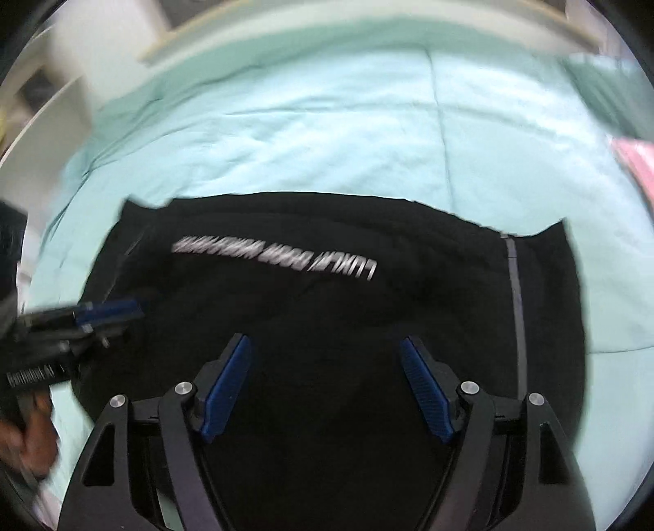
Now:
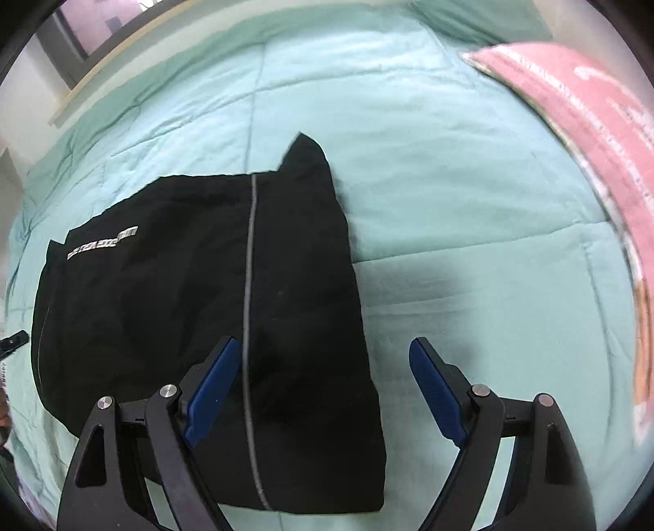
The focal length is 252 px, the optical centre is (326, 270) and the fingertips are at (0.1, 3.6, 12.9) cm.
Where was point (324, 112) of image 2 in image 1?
[527, 172]
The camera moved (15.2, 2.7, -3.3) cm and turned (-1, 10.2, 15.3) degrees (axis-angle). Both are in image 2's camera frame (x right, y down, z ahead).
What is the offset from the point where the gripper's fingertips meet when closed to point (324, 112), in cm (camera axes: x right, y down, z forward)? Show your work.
Match in image 1: (527, 172)
Lens distortion: too large to triangulate
Estimated depth ≈ 26.1 cm
Right of the camera ≈ -0.3 cm
Down from the camera ≈ -19.1 cm
Offset = (right, down, depth) − fingertips = (-0.3, -19.1, 26.1) − (0.1, 3.6, 12.9) = (-0.4, -22.7, 13.2) cm
Between the fingers? no
